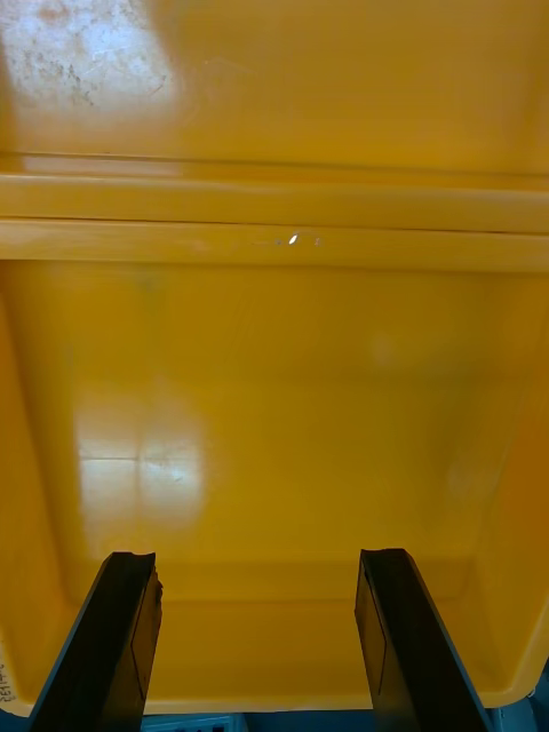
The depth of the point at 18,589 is 10.6 in.
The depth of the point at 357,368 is 10.3 in.
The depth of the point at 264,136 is 8.3 in.
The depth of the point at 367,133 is 8.3 in.
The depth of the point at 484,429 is 11.1 in.
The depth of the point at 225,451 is 11.1 in.
